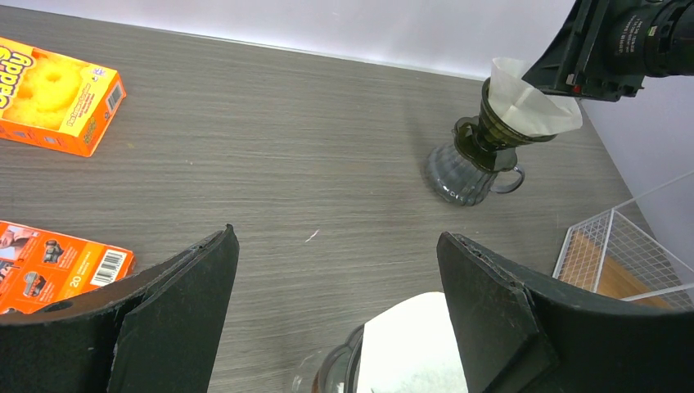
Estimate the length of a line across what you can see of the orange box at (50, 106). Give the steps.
True span ≈ 10.9 cm
Edge pixels: (40, 146), (65, 56)
Span in the image = √((65 − 40)² + (146 − 56)²) = 93 px
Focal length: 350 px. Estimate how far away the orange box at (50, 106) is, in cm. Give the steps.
Distance from the camera = focal length × true span ÷ span in the image = 350 × 10.9 ÷ 93 = 41.0 cm
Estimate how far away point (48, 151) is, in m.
0.393
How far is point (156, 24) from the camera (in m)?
0.525
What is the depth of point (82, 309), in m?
0.069
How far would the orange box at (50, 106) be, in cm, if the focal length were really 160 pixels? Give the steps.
Distance from the camera = focal length × true span ÷ span in the image = 160 × 10.9 ÷ 93 = 18.8 cm
